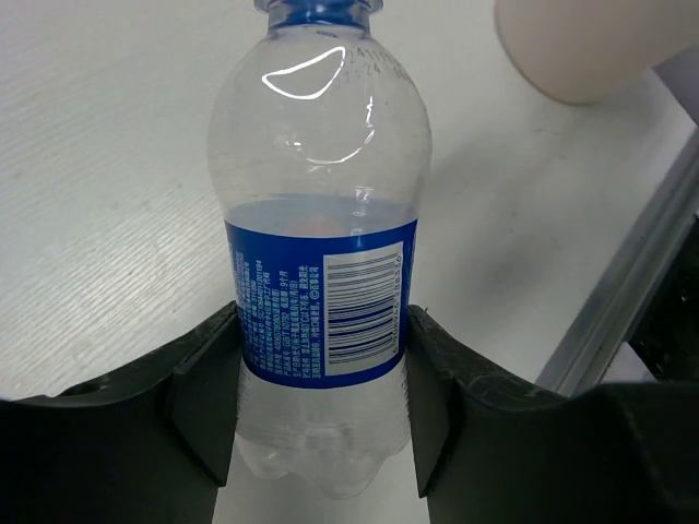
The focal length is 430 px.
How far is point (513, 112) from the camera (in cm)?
41.4
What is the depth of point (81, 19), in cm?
28.3
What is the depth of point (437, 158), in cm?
36.7
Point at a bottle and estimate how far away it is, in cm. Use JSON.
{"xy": [321, 137], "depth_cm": 9.5}
